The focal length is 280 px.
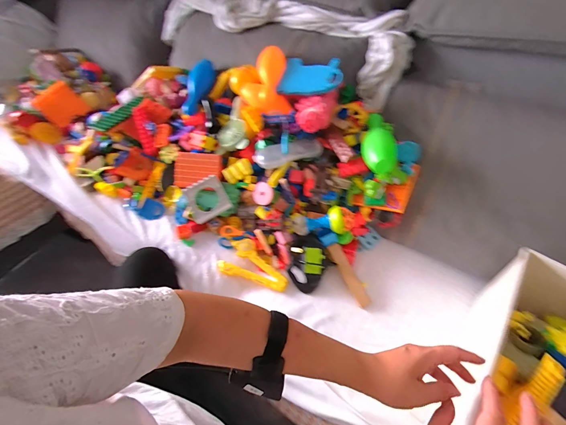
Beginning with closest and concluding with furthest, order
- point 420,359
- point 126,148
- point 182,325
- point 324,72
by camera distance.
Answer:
point 182,325
point 420,359
point 324,72
point 126,148

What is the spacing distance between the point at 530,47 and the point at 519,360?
606 millimetres

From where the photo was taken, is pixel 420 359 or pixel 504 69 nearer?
pixel 420 359

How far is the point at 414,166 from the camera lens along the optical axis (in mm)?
650

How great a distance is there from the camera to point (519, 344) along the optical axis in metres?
0.447

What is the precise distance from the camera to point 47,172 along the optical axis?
2.918ft

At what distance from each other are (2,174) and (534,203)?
1412mm

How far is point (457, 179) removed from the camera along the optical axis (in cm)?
60.1

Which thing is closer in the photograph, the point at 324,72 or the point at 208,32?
the point at 324,72

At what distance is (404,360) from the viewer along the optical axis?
0.335 metres

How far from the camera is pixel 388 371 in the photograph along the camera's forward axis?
1.065ft

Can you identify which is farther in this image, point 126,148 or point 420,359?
point 126,148

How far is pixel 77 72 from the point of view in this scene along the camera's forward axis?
1.011 m

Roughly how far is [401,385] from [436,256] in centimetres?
40.8

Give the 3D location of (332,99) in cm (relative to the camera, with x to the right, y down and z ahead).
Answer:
(12.1, -27.6, 68.2)

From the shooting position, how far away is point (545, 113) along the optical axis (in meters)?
0.584

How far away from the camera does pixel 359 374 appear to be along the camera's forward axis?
0.324 metres

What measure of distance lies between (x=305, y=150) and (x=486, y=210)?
404mm

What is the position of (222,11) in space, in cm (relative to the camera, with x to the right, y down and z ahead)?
(-18.0, -60.2, 83.8)

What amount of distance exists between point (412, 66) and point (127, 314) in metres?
0.796

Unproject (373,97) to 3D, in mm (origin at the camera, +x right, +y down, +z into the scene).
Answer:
(251, -319, 771)

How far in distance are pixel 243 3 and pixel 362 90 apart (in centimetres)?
44.5

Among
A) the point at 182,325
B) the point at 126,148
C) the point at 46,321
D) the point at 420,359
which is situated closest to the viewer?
the point at 46,321
